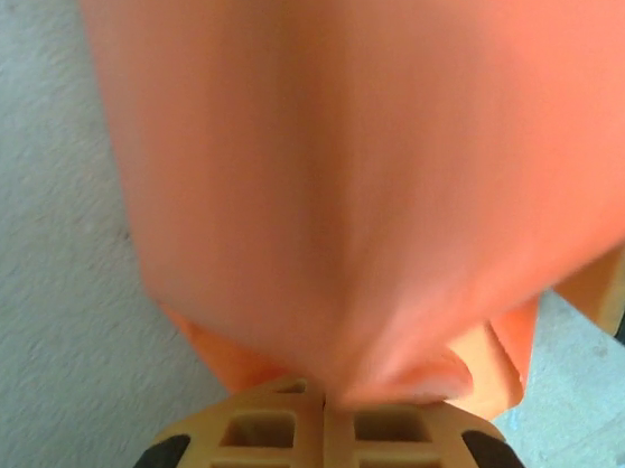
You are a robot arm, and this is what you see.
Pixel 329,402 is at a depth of 2.9 in.
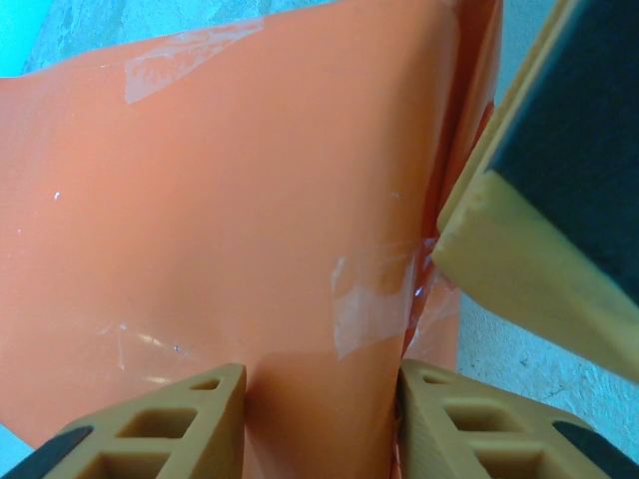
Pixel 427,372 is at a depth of 3.3 in.
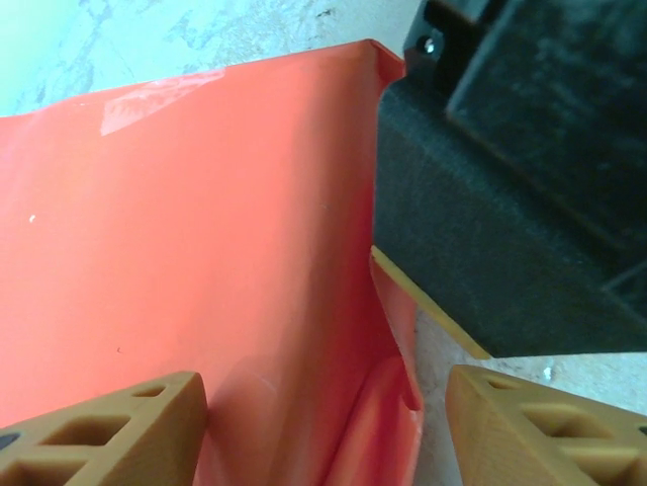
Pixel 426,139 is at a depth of 2.6 in.
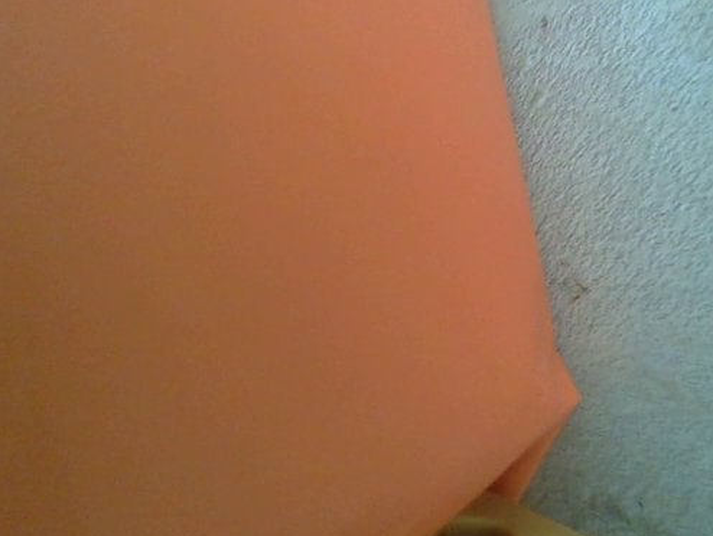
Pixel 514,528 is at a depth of 2.7 in.
